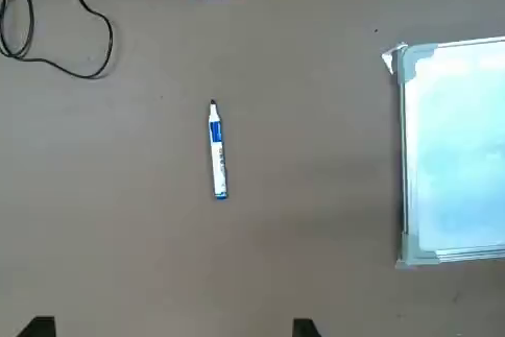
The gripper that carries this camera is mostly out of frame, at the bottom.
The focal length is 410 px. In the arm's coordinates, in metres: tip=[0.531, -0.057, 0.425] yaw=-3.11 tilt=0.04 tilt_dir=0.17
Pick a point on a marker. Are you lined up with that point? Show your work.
Marker: at (213, 120)
Going straight down, the gripper lands at: (209, 189)
Offset right in the picture ≈ 0.005 m
Offset up in the picture ≈ 0.097 m
Picture right, in the arm's axes = (cos(yaw), sin(yaw)) = (cos(-3.11), sin(-3.11)) = (-1.000, -0.032)
Picture up, in the arm's axes = (-sin(yaw), cos(yaw)) = (0.032, -1.000)
Move = offset right * picture right + offset up * picture up = 0.005 * (-1.000, -0.032) + 0.097 * (0.032, -1.000) = (-0.002, -0.097) m
New position = tip + move = (0.531, -0.057) + (-0.002, -0.097) = (0.529, -0.154) m
Distance to move = sqrt((-0.002)^2 + (-0.097)^2) = 0.097 m
Lined up (within 0.02 m)? 0.097 >= 0.02, so no
